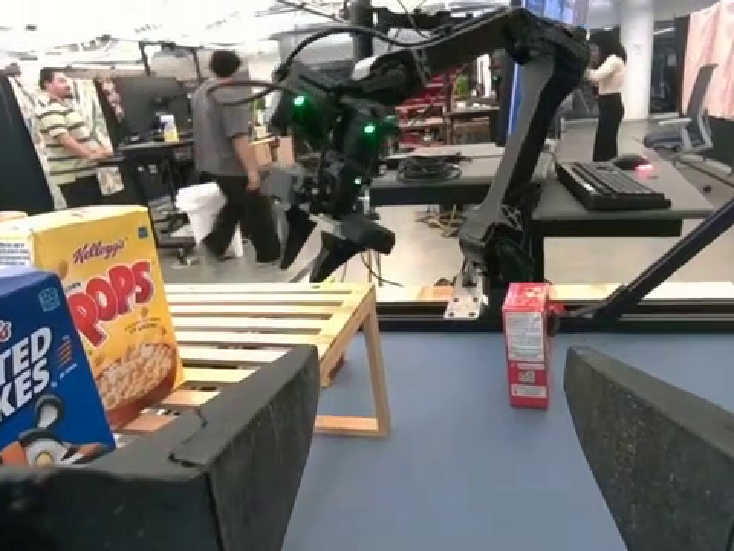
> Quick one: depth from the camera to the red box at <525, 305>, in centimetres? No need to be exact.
50 cm from the camera.
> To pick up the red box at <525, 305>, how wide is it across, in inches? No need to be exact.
About 2 in.
